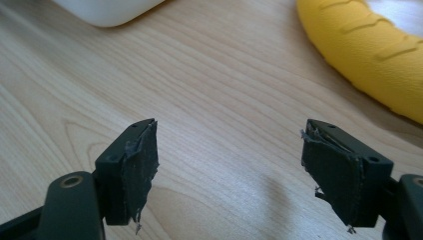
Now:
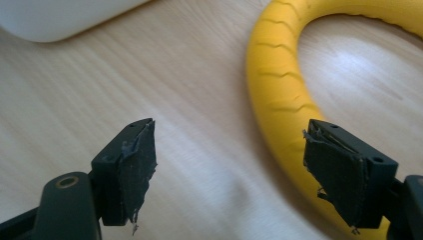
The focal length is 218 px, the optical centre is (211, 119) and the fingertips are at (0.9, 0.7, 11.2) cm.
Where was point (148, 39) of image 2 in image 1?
[199, 14]
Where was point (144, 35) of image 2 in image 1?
[194, 11]
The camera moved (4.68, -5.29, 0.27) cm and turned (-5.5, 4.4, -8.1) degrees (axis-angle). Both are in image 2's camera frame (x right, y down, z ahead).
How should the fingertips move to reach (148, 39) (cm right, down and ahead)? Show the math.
Match in image 1: (199, 14)
Lens distortion: small
Corrected for the turn = (199, 14) rotated by (5.5, -4.4, 8.1) degrees = (198, -16)
Parallax in y = -16 - 39 = -55 px
Pixels from centre = -16 - 119 = -135 px
Depth = (focal length · move down - pixels from centre · move ahead) / parallax = (218 · (-5.29) - (-135) · 0.27) / (-55) = (-1153.22 - (-36.45)) / (-55) = -1116.77 / (-55) = 20.3 cm
Right of the camera = (x - centre x) · depth / focal length = (148 - 211) · 20.3 / 218 = -5.9 cm
Down from the camera = (y - centre y) · depth / focal length = (39 - 119) · 20.3 / 218 = -7.4 cm
Offset = (right, down, depth) - fingertips = (-5.9, -7.4, 20.3) - (0.9, 0.7, 11.2) = (-6.8, -8.1, 9.1) cm
Between the fingers? no
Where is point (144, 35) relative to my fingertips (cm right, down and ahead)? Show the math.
Match in image 1: (194, 11)
Lens distortion: small
Corrected for the turn = (194, 11) rotated by (5.5, -4.4, 8.1) degrees = (194, -20)
Parallax in y = -20 - 35 = -55 px
Pixels from centre = -20 - 119 = -139 px
Depth = (focal length · move down - pixels from centre · move ahead) / parallax = (218 · (-5.29) - (-139) · 0.27) / (-55) = (-1153.22 - (-37.53)) / (-55) = -1115.69 / (-55) = 20.3 cm
Right of the camera = (x - centre x) · depth / focal length = (144 - 211) · 20.3 / 218 = -6.2 cm
Down from the camera = (y - centre y) · depth / focal length = (35 - 119) · 20.3 / 218 = -7.8 cm
Offset = (right, down, depth) - fingertips = (-6.2, -7.8, 20.3) - (0.9, 0.7, 11.2) = (-7.1, -8.5, 9.1) cm
Between the fingers? no
